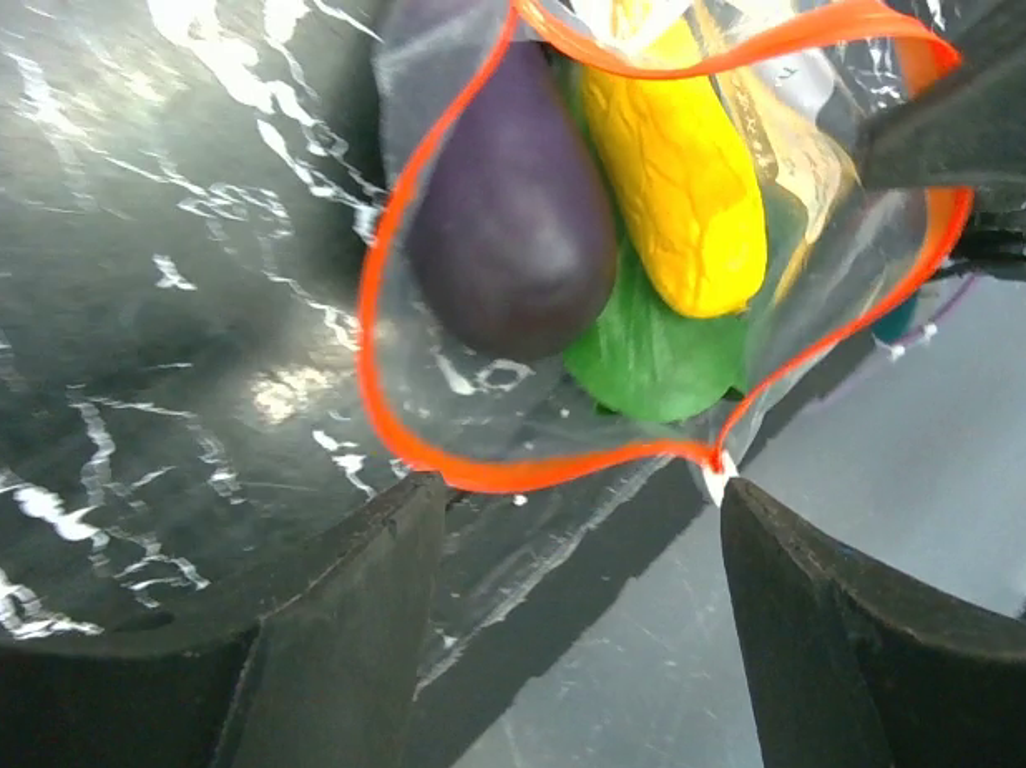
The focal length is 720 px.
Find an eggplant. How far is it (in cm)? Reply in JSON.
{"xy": [512, 236], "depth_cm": 22.2}
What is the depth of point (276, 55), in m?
0.29
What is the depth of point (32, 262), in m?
0.26
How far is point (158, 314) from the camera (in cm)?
28.4
